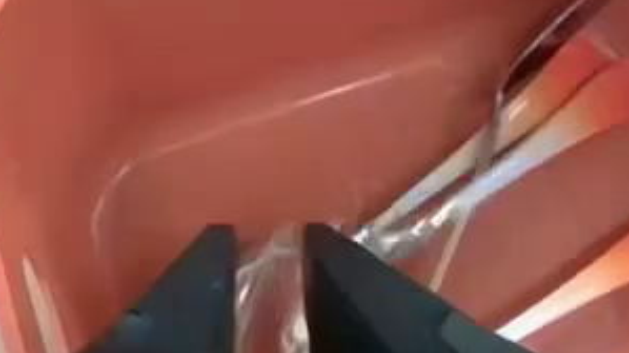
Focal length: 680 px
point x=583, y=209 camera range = 21.2 cm
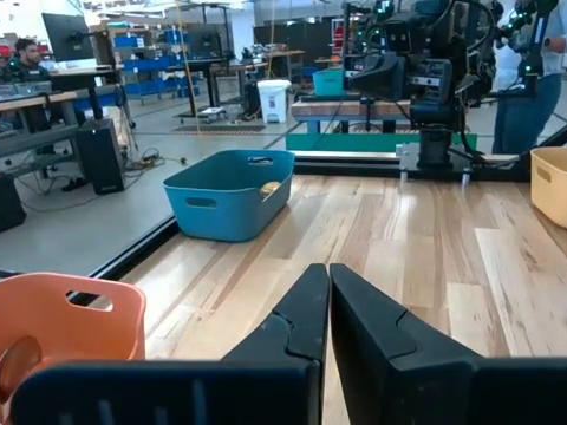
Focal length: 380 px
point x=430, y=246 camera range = 47.8 cm
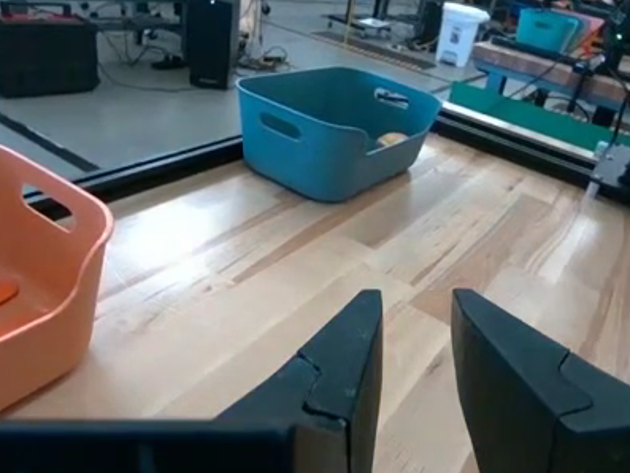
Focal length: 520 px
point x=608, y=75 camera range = 146.8 cm
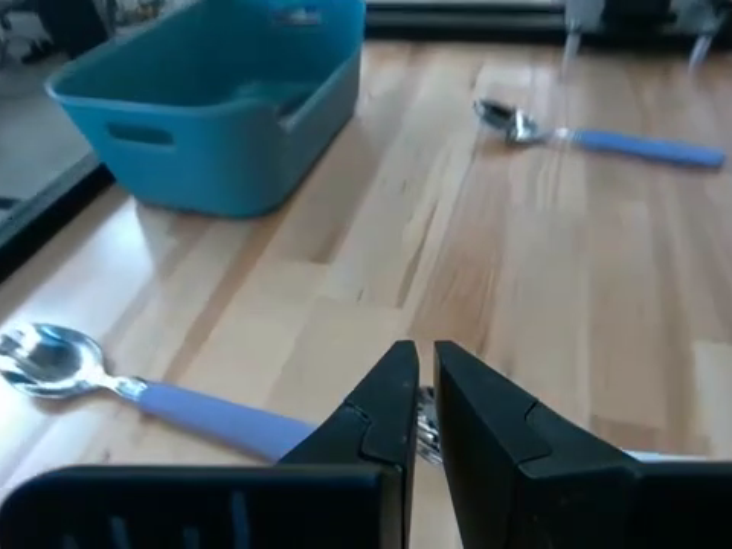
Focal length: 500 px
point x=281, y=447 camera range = 20.0 cm
